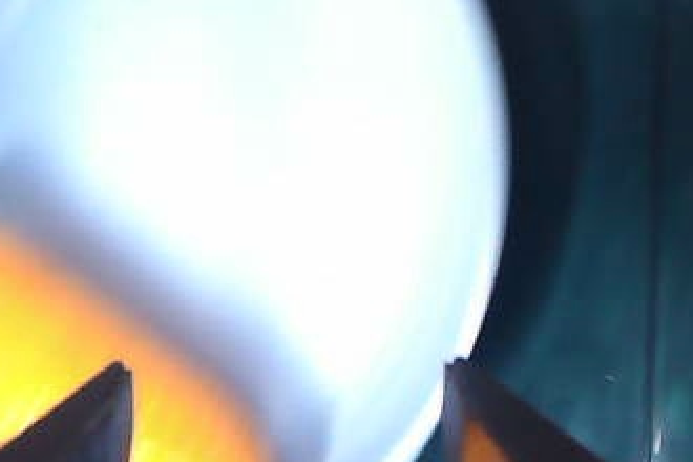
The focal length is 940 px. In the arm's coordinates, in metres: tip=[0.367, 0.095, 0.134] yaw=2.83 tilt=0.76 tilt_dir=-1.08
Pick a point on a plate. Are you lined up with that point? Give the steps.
Plate: at (229, 40)
Going straight down, the gripper lands at: (545, 353)
Offset right in the image ≈ -0.076 m
Offset up in the image ≈ 0.076 m
Image right, in the arm's axes = (cos(yaw), sin(yaw)) = (cos(2.83), sin(2.83)) = (-0.952, 0.307)
Image up, in the arm's axes = (-sin(yaw), cos(yaw)) = (-0.307, -0.952)
Move = offset right × image right + offset up × image up = -0.076 × (-0.952, 0.307) + 0.076 × (-0.307, -0.952) = (0.049, -0.096) m
Goal = tip + move = (0.367, 0.095) + (0.049, -0.096) = (0.416, -0.001) m
Length of the move = √(0.049² + (-0.096)²) = 0.108 m
Lined up (within 0.02 m)? 0.108 ≥ 0.02, so no
